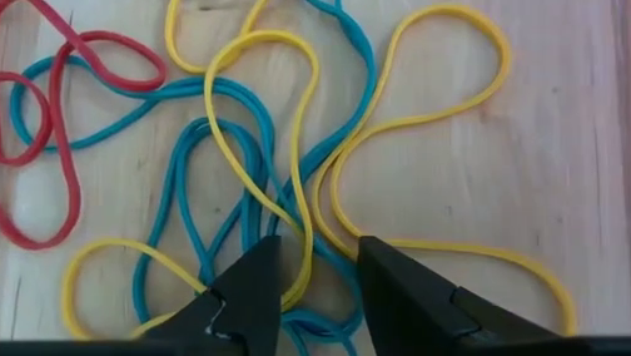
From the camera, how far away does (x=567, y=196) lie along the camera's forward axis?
11.1 cm

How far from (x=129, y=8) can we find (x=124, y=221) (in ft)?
0.227

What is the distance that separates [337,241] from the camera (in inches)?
4.39

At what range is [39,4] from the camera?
0.128 m

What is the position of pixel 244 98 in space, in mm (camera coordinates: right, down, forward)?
(-21, -23, 120)

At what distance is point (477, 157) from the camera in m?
0.115

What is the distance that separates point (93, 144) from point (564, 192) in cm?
13.6

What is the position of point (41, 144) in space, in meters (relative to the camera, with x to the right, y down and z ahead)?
(-0.086, -0.011, 0.123)

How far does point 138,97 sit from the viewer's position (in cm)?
12.2

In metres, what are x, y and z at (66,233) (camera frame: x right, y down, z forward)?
(-0.075, 0.017, 0.118)

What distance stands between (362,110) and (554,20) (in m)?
0.060

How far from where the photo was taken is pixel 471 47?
12.0 centimetres

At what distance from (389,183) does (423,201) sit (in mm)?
10

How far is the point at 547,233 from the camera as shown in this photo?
0.362 feet

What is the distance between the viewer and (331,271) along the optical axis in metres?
0.112

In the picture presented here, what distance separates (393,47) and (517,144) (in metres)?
0.044

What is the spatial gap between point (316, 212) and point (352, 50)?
4.9 centimetres

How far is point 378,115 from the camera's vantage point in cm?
11.9
